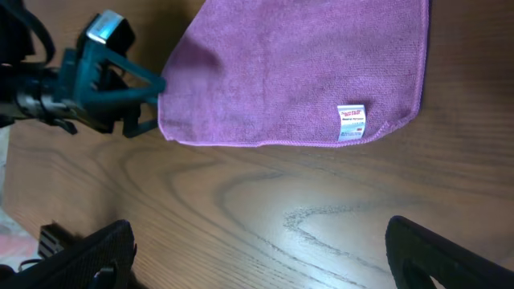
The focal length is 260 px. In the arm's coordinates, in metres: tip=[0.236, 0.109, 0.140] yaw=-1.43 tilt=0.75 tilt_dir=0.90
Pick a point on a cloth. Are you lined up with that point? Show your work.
Cloth: pixel (275, 60)
Going straight down, the gripper lands at: (351, 197)
Offset right in the picture ≈ -0.072 m
Offset up in the picture ≈ 0.135 m
Picture right, in the arm's axes = (cos(yaw), sin(yaw)) = (cos(-1.43), sin(-1.43)) = (0.140, -0.990)
Picture up, in the arm's axes = (-sin(yaw), cos(yaw)) = (0.990, 0.140)
Move = offset right · picture right + offset up · picture up = -0.072 · (0.140, -0.990) + 0.135 · (0.990, 0.140) = (0.124, 0.090) m
Goal = tip + move = (0.236, 0.109) + (0.124, 0.090) = (0.360, 0.199) m
Length of the move = √(0.124² + 0.090²) = 0.153 m
Lined up (within 0.02 m)? 0.153 ≥ 0.02, so no
